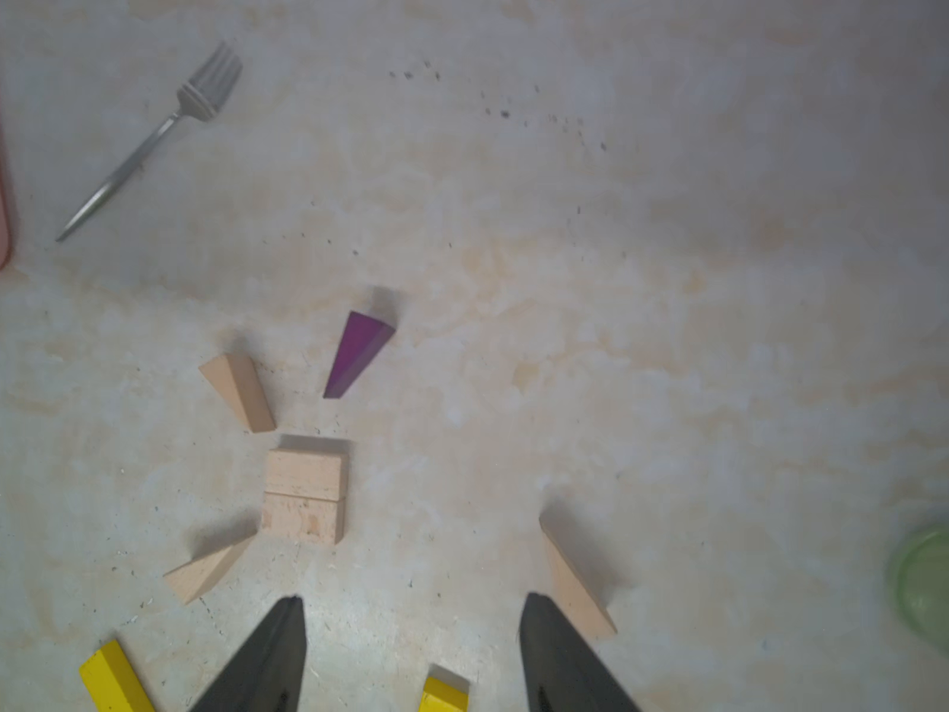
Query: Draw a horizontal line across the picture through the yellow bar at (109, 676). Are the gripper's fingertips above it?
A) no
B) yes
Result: B) yes
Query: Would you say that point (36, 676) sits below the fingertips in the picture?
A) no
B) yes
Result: B) yes
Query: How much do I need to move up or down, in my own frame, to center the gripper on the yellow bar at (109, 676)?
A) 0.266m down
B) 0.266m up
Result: A) 0.266m down
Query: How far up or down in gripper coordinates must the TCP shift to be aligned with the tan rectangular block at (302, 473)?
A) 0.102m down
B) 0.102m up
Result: A) 0.102m down
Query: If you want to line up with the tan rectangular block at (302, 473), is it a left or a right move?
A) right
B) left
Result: B) left
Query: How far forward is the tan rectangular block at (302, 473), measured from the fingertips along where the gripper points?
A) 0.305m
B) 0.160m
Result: B) 0.160m
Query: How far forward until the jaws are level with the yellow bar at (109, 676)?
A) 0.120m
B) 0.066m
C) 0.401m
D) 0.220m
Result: A) 0.120m
